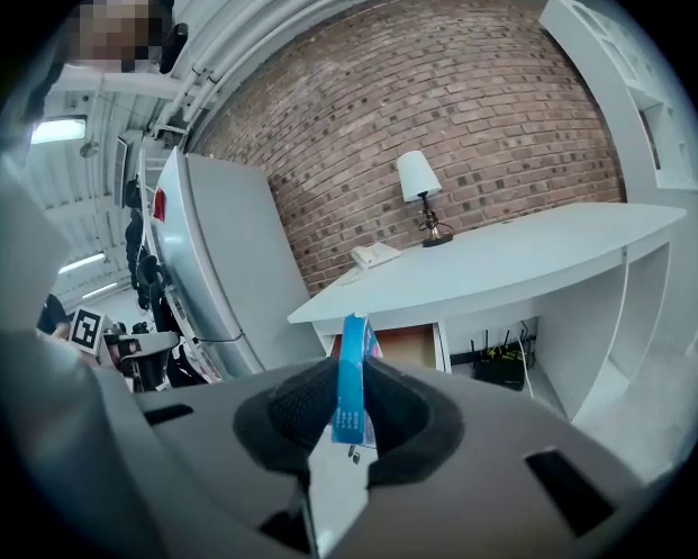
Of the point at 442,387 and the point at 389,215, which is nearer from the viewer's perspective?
the point at 442,387

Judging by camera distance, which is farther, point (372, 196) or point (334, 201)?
point (334, 201)

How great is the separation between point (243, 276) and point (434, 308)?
0.710 m

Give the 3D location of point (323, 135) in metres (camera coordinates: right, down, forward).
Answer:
(-0.143, -0.784, 0.750)

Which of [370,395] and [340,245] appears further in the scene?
[340,245]

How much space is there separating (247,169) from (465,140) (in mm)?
1114

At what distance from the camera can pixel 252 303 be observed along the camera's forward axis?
0.669 m

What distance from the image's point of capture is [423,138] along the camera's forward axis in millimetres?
605

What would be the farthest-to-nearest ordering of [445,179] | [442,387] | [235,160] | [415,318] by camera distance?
[235,160], [445,179], [415,318], [442,387]

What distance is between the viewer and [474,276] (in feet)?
0.863

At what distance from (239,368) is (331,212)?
34.80 inches

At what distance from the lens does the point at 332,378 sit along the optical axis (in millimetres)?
99

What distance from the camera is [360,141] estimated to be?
705 millimetres

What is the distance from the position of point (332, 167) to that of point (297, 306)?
783 millimetres

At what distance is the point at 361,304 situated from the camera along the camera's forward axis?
346 mm

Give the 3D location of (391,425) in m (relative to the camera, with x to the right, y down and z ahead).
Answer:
(0.023, 0.080, 0.074)

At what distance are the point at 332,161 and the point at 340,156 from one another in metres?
0.049

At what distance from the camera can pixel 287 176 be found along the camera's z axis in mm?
905

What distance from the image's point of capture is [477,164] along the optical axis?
0.559 metres

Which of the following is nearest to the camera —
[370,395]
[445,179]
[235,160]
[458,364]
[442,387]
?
[442,387]

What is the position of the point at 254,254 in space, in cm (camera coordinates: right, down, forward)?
(-44.3, -11.4, 73.3)

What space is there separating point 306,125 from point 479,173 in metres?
0.949

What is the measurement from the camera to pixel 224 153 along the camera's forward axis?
1021mm
